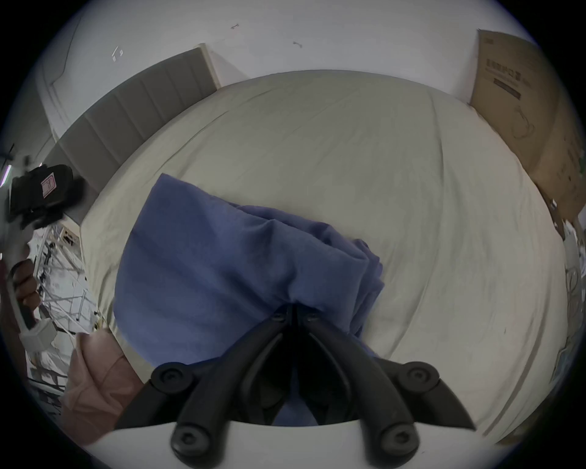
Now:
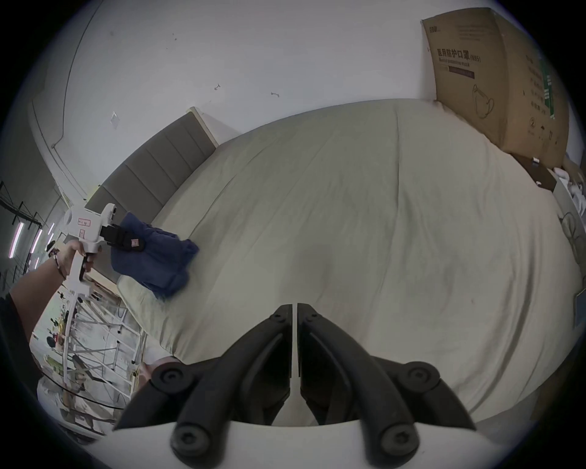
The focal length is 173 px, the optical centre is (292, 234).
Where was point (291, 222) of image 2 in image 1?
[293, 164]
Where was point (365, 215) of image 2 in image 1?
[405, 180]
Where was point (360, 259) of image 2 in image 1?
[398, 241]
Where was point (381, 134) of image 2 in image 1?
[416, 106]
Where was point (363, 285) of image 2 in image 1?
[400, 284]
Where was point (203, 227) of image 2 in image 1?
[174, 161]
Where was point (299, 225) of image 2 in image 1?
[306, 170]
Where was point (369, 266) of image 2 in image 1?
[410, 254]
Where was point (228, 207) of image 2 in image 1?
[210, 140]
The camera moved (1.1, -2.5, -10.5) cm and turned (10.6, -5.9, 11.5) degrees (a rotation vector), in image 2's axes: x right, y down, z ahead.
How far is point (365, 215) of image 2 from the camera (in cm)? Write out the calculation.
In image 1: (405, 180)
Lens distortion: too large to triangulate
Estimated depth ≈ 26.4 cm
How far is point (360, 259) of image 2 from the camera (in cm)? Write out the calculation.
In image 1: (398, 241)
Lens distortion: too large to triangulate
Estimated depth ≈ 22.4 cm
